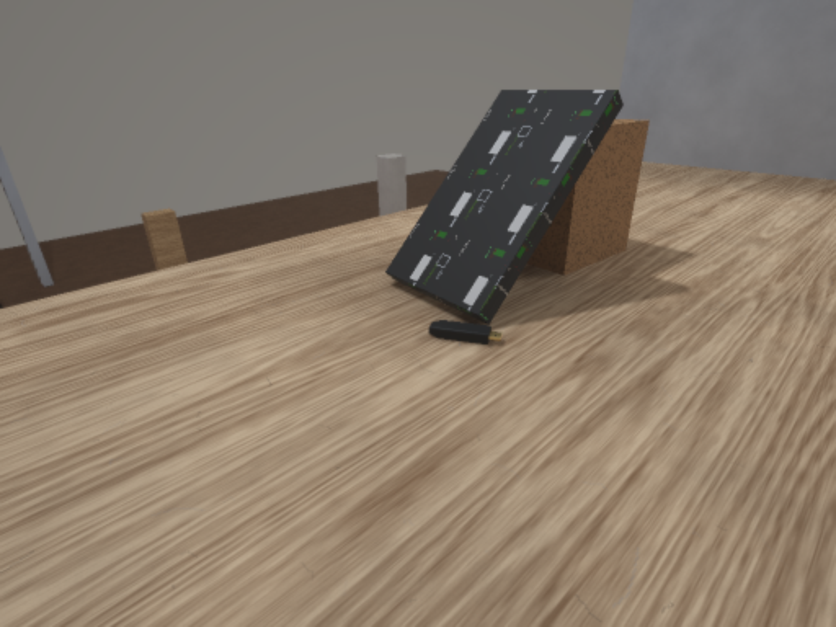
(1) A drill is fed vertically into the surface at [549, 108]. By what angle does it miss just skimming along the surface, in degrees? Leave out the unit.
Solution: 44
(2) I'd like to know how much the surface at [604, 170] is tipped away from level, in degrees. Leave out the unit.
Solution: 90
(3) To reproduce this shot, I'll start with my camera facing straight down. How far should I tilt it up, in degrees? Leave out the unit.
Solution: 64
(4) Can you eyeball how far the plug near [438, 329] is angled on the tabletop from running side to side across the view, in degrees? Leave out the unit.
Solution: 17
